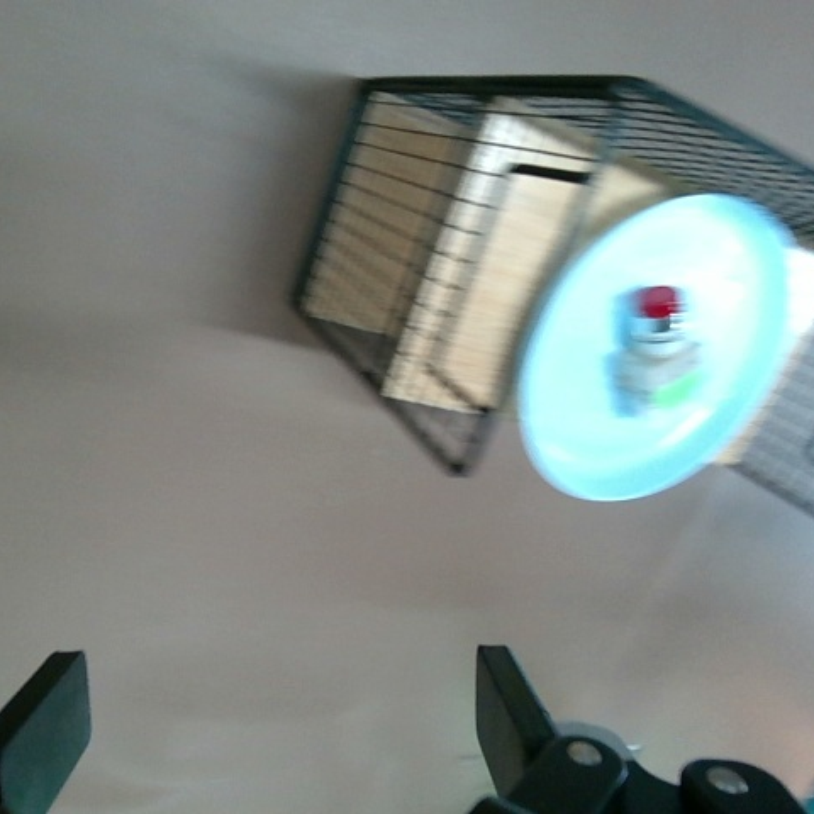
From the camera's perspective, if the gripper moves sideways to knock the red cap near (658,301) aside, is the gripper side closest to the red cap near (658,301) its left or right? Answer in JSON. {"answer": "right"}
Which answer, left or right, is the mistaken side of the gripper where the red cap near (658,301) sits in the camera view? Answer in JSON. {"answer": "left"}
